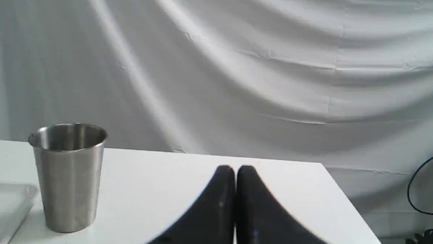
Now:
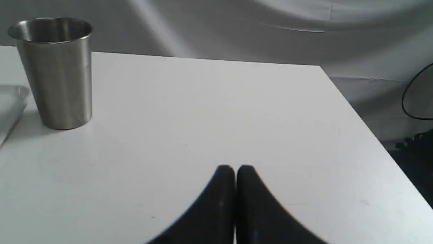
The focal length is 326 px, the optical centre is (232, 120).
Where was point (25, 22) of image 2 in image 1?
[45, 128]
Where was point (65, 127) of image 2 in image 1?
[68, 230]
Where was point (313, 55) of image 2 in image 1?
[315, 148]
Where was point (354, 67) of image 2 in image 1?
[356, 160]
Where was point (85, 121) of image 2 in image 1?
[88, 223]
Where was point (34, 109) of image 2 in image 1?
[40, 209]
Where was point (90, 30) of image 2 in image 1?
[105, 136]
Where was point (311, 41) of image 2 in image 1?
[312, 135]
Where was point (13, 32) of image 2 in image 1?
[33, 139]
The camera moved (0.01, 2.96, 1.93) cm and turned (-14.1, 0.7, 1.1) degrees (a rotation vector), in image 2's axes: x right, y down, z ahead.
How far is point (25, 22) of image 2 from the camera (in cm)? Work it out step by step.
In image 1: (45, 128)
Lens distortion: small
Without the rotation = (45, 128) rotated by (14.1, -0.7, -1.1) degrees = (35, 50)
Shift in y = 50 − 22 = 28 px
Pixels from centre = 50 − 120 = -70 px
Depth = (focal length × move down − pixels from centre × move ahead) / shift = (326 × 2.96 − (-70) × 1.93) / 28 = (964.96 − (-135.1)) / 28 = 1100.06 / 28 = 39.3 cm
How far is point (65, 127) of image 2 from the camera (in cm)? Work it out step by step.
In image 1: (68, 230)
Lens distortion: small
Without the rotation = (68, 230) rotated by (14.1, -0.7, -1.1) degrees = (73, 149)
Shift in y = 149 − 127 = 22 px
Pixels from centre = 149 − 120 = 29 px
Depth = (focal length × move down − pixels from centre × move ahead) / shift = (326 × 2.96 − 29 × 1.93) / 22 = (964.96 − 55.97) / 22 = 908.99 / 22 = 41.3 cm
